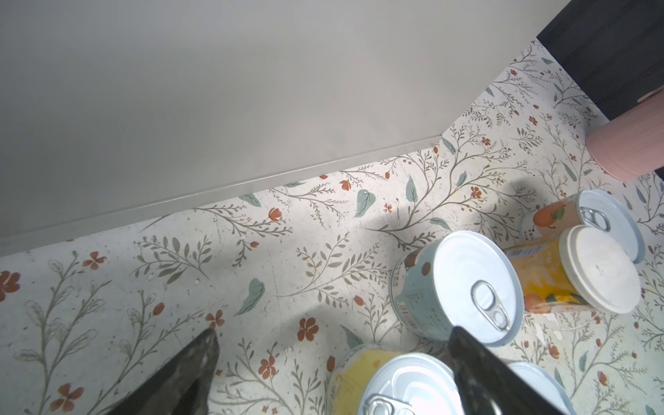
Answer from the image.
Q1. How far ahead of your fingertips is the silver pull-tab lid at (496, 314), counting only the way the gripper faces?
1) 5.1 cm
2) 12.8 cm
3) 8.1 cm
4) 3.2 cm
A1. 1) 5.1 cm

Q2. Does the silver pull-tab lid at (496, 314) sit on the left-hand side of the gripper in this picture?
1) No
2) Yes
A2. 1) No

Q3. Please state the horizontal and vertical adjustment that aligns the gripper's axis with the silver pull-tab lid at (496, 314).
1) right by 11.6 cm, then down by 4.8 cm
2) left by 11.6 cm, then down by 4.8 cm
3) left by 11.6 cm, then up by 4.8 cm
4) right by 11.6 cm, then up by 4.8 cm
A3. 1) right by 11.6 cm, then down by 4.8 cm

